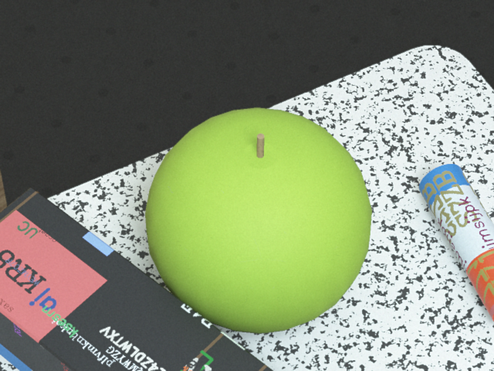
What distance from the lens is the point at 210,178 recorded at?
0.53 meters

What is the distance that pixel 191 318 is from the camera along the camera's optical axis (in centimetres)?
53.7

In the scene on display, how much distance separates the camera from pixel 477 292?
1.901ft

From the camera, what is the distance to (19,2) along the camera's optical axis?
1619mm

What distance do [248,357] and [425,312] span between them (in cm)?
8.6

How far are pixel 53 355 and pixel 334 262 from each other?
0.330ft

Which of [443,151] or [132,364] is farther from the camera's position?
[443,151]

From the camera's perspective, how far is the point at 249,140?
0.54 meters

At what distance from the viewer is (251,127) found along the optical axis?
1.774ft

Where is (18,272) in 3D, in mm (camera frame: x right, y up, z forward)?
(-80, -31, 548)

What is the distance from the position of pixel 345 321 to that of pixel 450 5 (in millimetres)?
1084

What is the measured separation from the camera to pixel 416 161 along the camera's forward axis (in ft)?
2.05

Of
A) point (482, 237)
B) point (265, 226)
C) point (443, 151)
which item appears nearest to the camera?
point (265, 226)

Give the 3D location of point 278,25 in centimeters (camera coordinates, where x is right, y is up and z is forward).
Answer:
(3.2, 16.4, 160.2)

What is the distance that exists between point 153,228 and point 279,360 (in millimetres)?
71

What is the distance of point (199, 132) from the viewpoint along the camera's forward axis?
21.54 inches

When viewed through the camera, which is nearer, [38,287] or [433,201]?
[38,287]

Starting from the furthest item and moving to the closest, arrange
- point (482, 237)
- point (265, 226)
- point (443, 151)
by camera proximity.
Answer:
point (443, 151) > point (482, 237) > point (265, 226)

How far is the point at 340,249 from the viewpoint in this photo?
0.53 meters

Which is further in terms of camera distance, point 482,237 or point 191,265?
point 482,237

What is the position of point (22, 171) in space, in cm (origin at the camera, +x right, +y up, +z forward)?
(-21.3, 1.4, 148.4)

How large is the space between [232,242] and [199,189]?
22 millimetres

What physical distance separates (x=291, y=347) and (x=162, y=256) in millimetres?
65
